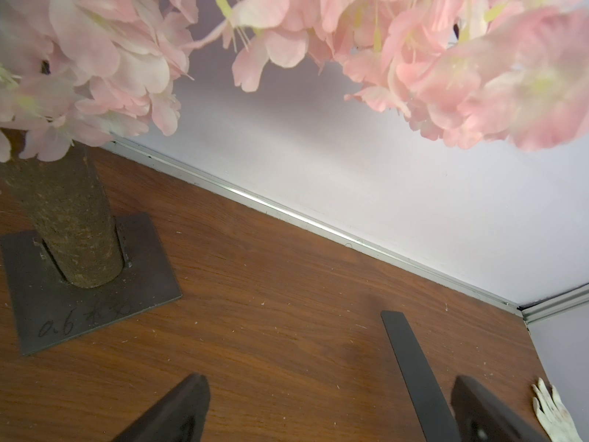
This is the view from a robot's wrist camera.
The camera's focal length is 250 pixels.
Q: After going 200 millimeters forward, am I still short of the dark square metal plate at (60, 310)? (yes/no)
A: no
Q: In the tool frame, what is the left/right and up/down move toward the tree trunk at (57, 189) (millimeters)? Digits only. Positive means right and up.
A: -198, 34
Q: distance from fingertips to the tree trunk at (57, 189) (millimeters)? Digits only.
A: 230
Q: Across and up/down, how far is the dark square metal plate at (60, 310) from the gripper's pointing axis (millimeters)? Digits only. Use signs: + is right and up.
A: -293, -103
